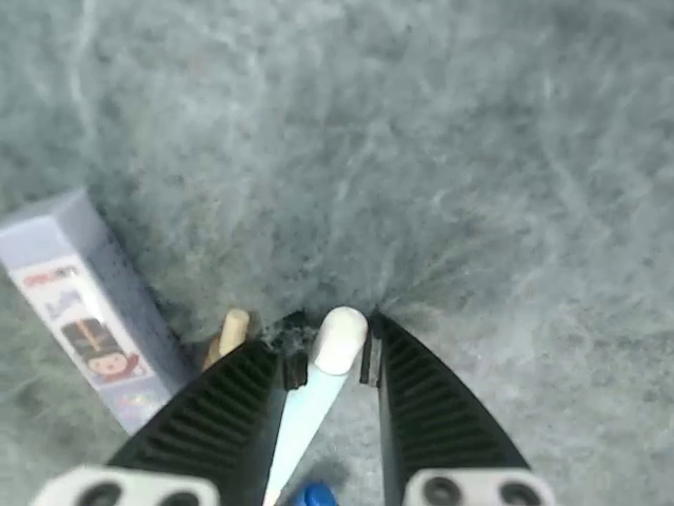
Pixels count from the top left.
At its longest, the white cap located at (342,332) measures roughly 1.8 cm.
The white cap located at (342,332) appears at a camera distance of 11.9 cm.
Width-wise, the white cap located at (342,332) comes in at 1.1 cm.
